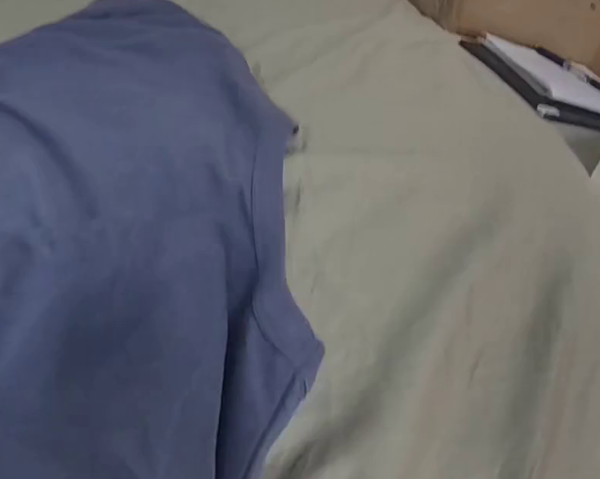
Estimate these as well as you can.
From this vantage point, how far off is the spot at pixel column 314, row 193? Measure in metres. 0.265
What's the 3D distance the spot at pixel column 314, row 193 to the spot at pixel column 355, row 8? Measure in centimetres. 36.4
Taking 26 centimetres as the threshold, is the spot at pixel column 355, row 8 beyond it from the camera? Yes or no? yes
